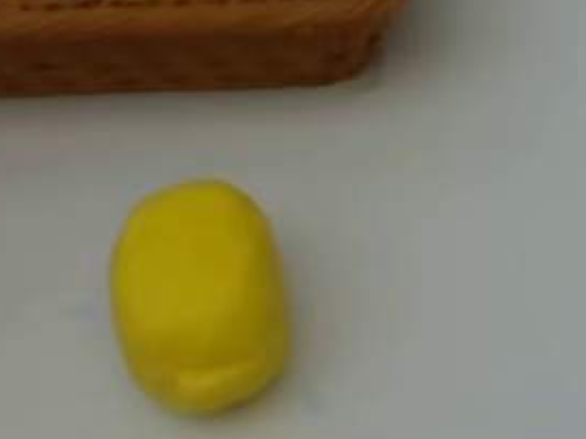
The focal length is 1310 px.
How much distance separates the camera from the point at 338,111?
[A] 163.2 centimetres
[B] 284.2 centimetres
[C] 93.7 centimetres
[D] 53.8 centimetres

[D]

How much distance separates the camera from the point at 515,81?
[A] 14.4 centimetres
[B] 53.4 centimetres
[C] 22.2 centimetres
[D] 34.5 centimetres

[B]

How much distance separates the camera from the point at 135,418?
[A] 23.5 centimetres
[B] 45.8 centimetres

[B]

How much distance separates the camera from the point at 243,375?
[A] 42.7 centimetres
[B] 21.9 centimetres

[A]

How much distance separates the camera from the point at 576,111?
[A] 288.6 centimetres
[B] 162.8 centimetres
[C] 51.8 centimetres
[D] 91.9 centimetres

[C]

